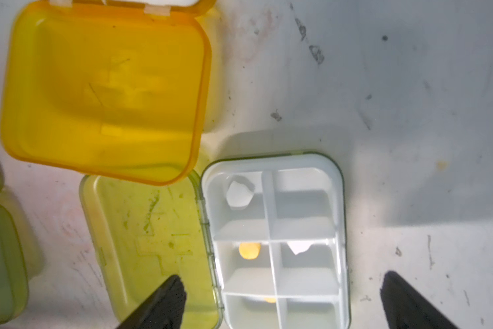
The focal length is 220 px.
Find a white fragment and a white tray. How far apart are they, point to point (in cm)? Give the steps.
White fragment: pixel (239, 194), depth ≈ 12.4 cm
White tray: pixel (295, 209), depth ≈ 12.2 cm
Gap in the image plane ≈ 3.1 cm
Depth gap = 12.4 - 12.2 = 0.2 cm
Distance = √(gap in the image plane² + depth gap²) = √(3.1² + 0.2²) = 3.1 cm
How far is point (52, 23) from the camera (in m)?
0.110
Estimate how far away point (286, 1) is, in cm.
10.1
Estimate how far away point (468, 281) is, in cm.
11.6
